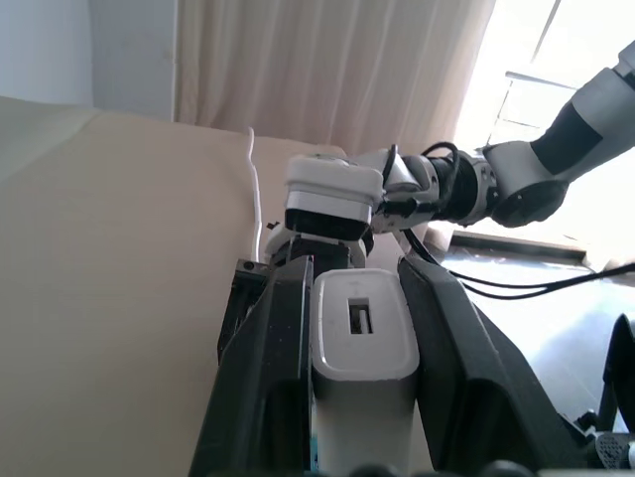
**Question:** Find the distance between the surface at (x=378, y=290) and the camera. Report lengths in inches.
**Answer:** Roughly 3.5 inches.

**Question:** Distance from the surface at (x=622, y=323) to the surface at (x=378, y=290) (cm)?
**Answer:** Estimated: 62.5 centimeters.

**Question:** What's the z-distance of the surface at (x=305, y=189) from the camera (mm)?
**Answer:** Depth: 193 millimeters.

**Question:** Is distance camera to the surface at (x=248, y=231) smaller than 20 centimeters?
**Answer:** nope

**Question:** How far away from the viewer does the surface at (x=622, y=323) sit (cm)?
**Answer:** I'd estimate 54.4 centimeters.

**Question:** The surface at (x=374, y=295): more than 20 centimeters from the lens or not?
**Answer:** nope

